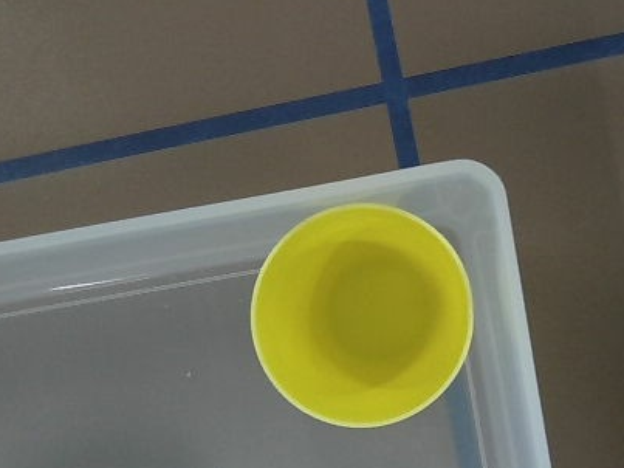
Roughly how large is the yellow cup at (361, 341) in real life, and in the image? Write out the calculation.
Real size ≈ 7.9 cm
Opposite edges: (361, 205), (361, 426)
Size in pixels = 426 - 205 = 221 px
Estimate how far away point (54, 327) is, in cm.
33.0
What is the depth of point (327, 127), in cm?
33.6
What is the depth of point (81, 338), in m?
0.33
